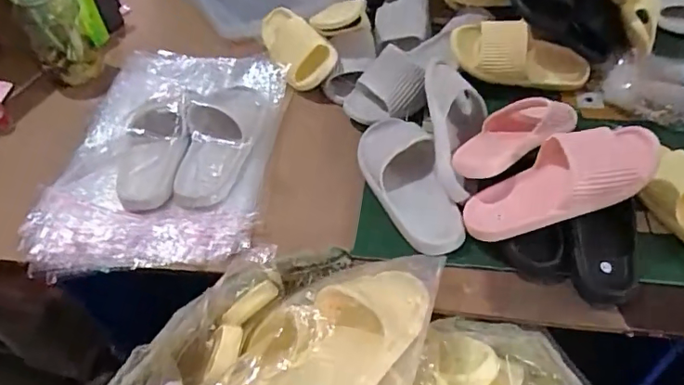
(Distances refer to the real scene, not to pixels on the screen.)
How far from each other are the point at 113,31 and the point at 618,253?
1149 mm

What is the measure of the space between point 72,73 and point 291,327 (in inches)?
31.58

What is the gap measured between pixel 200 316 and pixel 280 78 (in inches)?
19.92

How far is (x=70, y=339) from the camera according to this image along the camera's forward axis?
128.4 cm

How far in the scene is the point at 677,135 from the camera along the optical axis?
836 mm

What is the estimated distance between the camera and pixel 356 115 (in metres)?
0.94

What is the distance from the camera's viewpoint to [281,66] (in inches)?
39.24

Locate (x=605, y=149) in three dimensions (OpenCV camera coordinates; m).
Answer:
(0.345, -0.056, 0.678)

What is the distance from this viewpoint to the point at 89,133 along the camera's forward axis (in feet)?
3.09

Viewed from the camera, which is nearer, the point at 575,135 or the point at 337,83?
the point at 575,135

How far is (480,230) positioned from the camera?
706mm

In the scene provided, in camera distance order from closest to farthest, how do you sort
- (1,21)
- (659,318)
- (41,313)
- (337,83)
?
(659,318)
(337,83)
(1,21)
(41,313)

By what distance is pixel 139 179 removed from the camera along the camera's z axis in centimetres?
84.8

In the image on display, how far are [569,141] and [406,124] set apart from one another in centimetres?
25.9

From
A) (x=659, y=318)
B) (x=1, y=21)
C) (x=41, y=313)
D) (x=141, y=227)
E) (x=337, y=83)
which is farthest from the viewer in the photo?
(x=41, y=313)

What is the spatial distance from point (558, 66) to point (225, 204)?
60.9 cm

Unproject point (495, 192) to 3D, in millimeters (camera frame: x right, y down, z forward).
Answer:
(213, 0, 726)

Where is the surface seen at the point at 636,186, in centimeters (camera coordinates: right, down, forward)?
(36.8, -0.8, 64.4)

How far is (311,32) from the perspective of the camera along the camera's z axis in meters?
1.01

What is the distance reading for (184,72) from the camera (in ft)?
3.47

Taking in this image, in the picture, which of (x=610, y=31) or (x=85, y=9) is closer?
(x=610, y=31)

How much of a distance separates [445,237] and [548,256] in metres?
0.14

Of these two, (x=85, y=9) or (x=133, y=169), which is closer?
(x=133, y=169)
